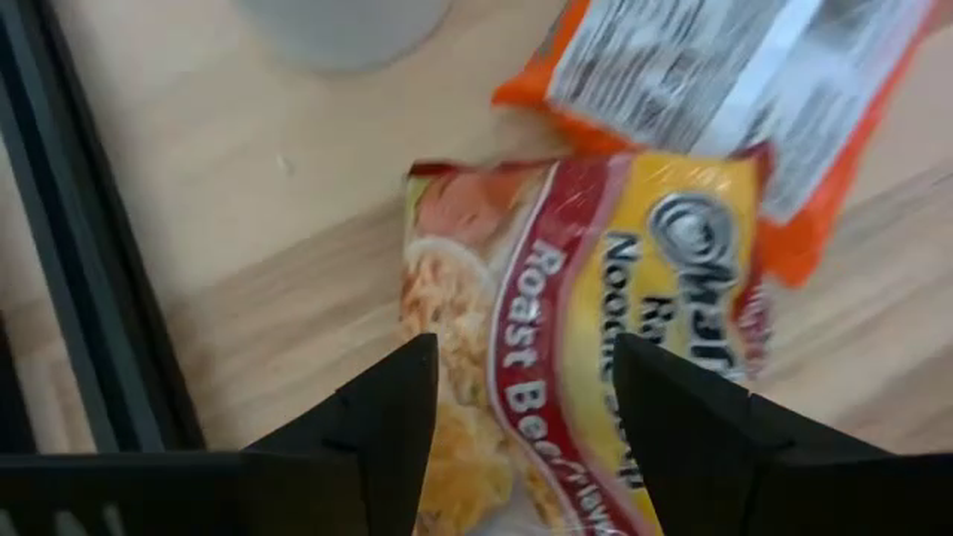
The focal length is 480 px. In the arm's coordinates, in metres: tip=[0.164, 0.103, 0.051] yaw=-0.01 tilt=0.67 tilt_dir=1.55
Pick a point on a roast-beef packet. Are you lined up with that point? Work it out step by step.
Roast-beef packet: pixel (574, 322)
Going straight down, the gripper lands at: (518, 367)
Offset right in the image ≈ 0.015 m
Offset up in the image ≈ 0.012 m
Image right, in the arm's axes = (cos(yaw), sin(yaw)) = (cos(-0.01), sin(-0.01)) = (1.000, -0.010)
Image up, in the arm's axes = (-sin(yaw), cos(yaw)) = (0.010, 1.000)
Move = offset right × image right + offset up × image up = 0.015 × (1.000, -0.010) + 0.012 × (0.010, 1.000) = (0.015, 0.012) m
Goal = tip + move = (0.164, 0.103) + (0.015, 0.012) = (0.179, 0.115) m
Length of the move = √(0.015² + 0.012²) = 0.019 m
Lined up (within 0.02 m)? 0.019 < 0.02, so yes
